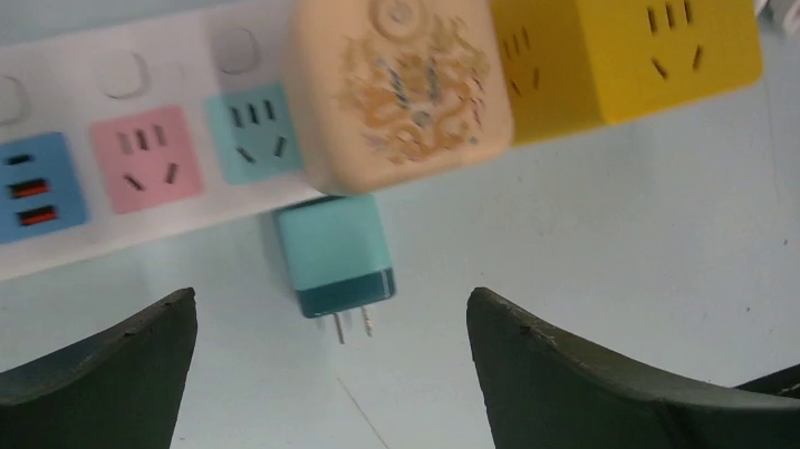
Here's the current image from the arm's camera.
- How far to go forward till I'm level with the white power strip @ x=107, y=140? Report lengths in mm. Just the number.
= 58
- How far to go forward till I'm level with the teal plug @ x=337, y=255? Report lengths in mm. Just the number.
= 40
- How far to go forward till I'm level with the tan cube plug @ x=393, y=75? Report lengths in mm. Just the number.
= 36
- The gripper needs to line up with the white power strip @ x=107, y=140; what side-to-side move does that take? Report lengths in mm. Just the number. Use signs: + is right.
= -81
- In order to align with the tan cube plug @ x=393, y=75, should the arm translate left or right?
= right
